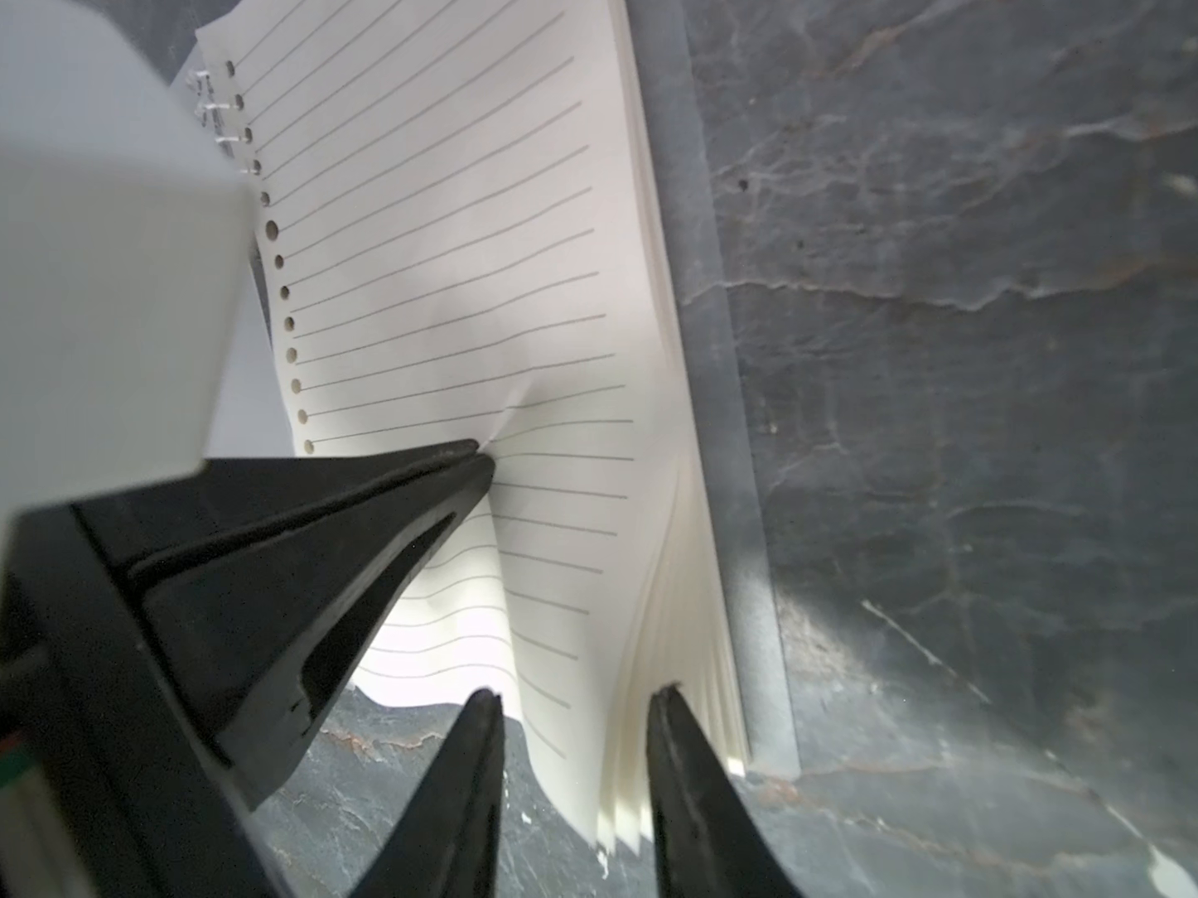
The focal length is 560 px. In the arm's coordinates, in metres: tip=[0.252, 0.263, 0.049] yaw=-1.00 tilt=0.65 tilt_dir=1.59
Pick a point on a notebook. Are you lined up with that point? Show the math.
Notebook: pixel (422, 95)
Where the gripper would land if it went straight down: (661, 625)
Error right in the image ≈ -0.067 m
Error up in the image ≈ 0.114 m
Image right, in the arm's axes = (cos(yaw), sin(yaw)) = (cos(-1.00), sin(-1.00)) = (0.540, -0.841)
Image up, in the arm's axes = (-sin(yaw), cos(yaw)) = (0.841, 0.540)
Move = error right · image right + error up · image up = -0.067 · (0.540, -0.841) + 0.114 · (0.841, 0.540) = (0.060, 0.118) m
Target = tip + move = (0.252, 0.263) + (0.060, 0.118) = (0.312, 0.381) m
Distance to move = √(0.060² + 0.118²) = 0.132 m
Lined up (within 0.02 m)? 0.132 ≥ 0.02, so no
